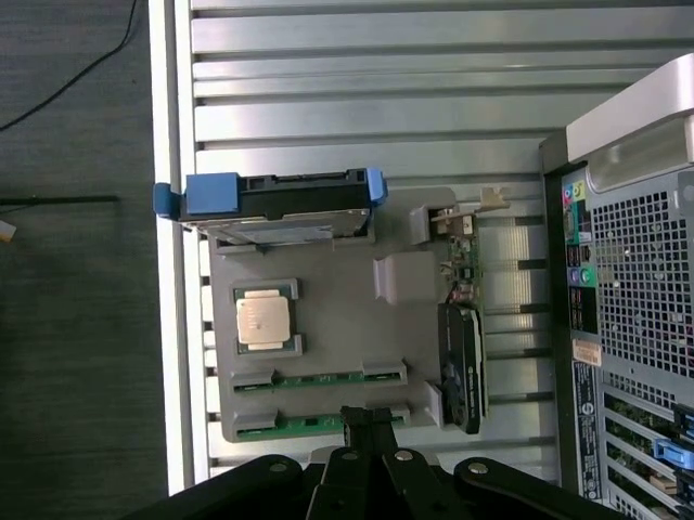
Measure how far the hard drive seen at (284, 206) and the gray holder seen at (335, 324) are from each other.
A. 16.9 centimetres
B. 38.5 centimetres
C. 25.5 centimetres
A. 16.9 centimetres
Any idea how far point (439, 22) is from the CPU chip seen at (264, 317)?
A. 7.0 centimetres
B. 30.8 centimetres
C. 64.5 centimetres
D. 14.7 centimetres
B. 30.8 centimetres
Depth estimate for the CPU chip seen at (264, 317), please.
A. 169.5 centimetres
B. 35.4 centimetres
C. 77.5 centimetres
B. 35.4 centimetres
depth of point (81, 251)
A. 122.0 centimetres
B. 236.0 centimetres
A. 122.0 centimetres
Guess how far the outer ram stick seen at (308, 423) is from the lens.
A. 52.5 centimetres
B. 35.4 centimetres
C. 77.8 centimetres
B. 35.4 centimetres
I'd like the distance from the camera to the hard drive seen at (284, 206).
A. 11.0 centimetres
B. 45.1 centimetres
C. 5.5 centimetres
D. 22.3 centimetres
D. 22.3 centimetres
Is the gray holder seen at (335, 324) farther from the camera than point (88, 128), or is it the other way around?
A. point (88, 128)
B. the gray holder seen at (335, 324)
A. point (88, 128)
